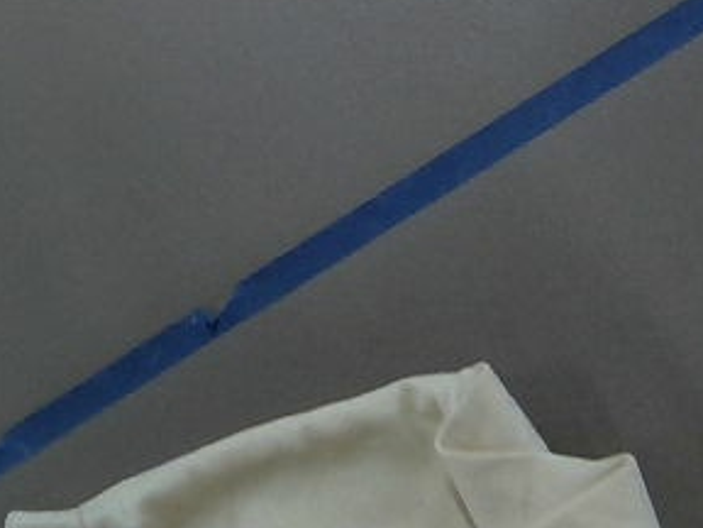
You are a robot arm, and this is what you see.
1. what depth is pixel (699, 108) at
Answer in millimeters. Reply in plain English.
Measured from the camera, pixel (699, 108) is 297 millimeters away.
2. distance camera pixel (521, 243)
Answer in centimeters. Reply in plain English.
In this image, the depth of pixel (521, 243) is roughly 30.2 centimeters.
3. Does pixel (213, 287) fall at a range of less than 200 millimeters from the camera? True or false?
False
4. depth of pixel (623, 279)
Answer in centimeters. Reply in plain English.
The distance between the lens and pixel (623, 279) is 29.6 centimeters.
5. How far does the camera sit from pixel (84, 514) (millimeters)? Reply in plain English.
Along the camera's viewing axis, pixel (84, 514) is 309 millimeters out.
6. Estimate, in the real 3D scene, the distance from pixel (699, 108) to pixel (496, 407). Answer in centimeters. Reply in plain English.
The 3D distance between pixel (699, 108) and pixel (496, 407) comes to 9.3 centimeters.
